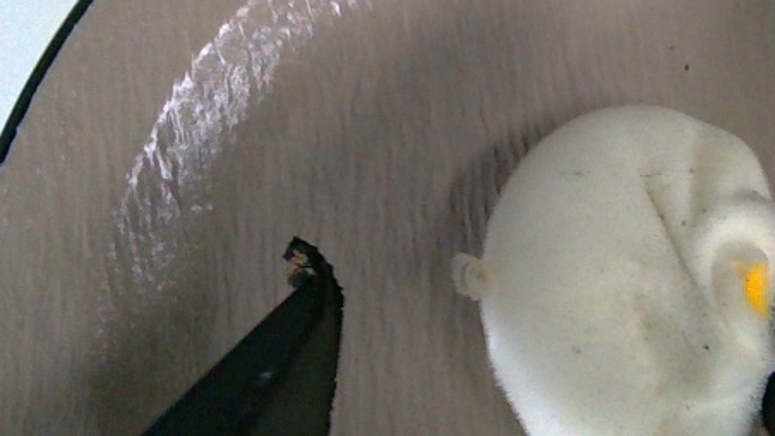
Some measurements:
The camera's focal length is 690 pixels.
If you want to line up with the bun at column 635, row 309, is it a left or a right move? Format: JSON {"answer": "right"}
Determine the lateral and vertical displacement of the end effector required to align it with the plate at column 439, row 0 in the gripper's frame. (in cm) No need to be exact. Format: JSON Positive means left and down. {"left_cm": 2, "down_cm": -2}
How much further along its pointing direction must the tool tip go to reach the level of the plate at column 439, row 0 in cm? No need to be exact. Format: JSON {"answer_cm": 7}
